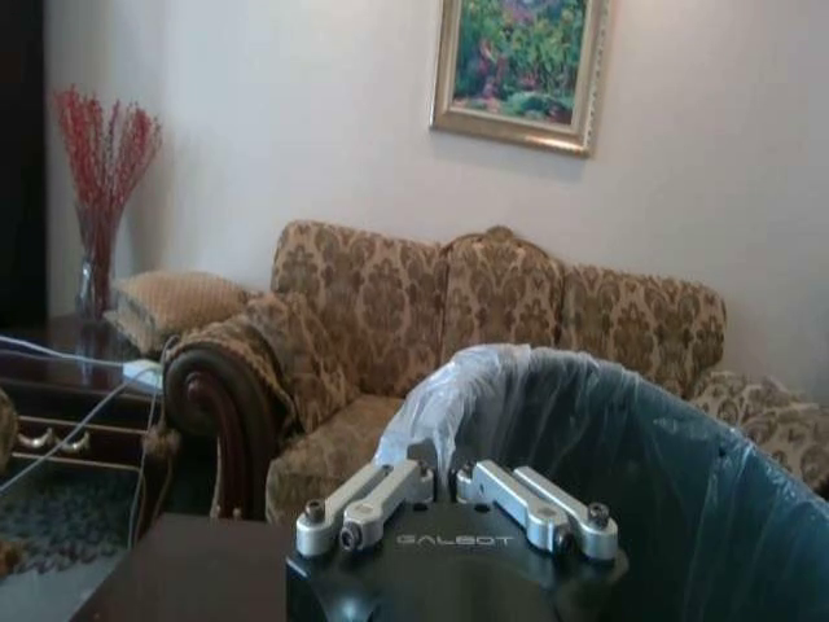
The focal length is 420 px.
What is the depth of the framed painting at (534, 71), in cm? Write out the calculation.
Physical size ~ 80.2 cm
Edges: (438, 61), (599, 78)
Size in pixels = sqrt((599 - 438)**2 + (78 - 61)**2) = 162 px
Depth = focal length * physical size / size in pixels = 420 * 80.2 / 162 = 207.9 cm
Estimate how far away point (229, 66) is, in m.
2.032
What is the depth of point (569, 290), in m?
1.909
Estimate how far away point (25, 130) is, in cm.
189.7
